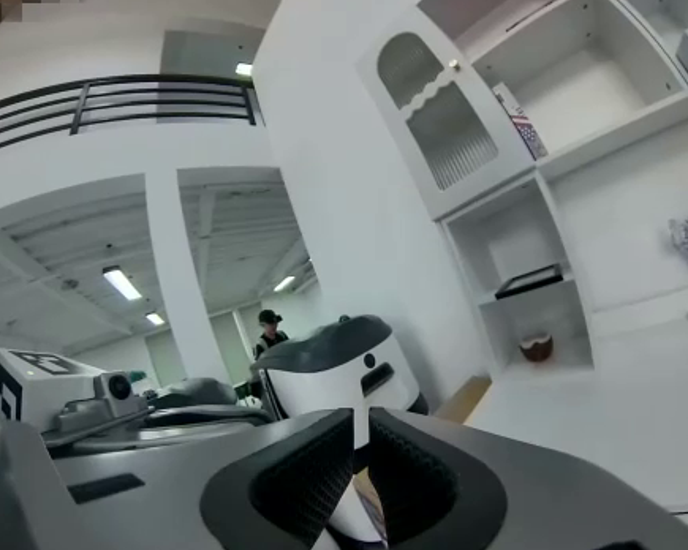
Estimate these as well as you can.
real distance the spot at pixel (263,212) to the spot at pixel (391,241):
2.10 m.
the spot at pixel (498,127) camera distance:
0.44 m.
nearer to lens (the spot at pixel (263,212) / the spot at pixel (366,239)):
The spot at pixel (366,239).
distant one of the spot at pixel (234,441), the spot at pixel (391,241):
The spot at pixel (391,241).
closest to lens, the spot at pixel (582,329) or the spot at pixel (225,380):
The spot at pixel (582,329).
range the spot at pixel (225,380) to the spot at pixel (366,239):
1.11 m.
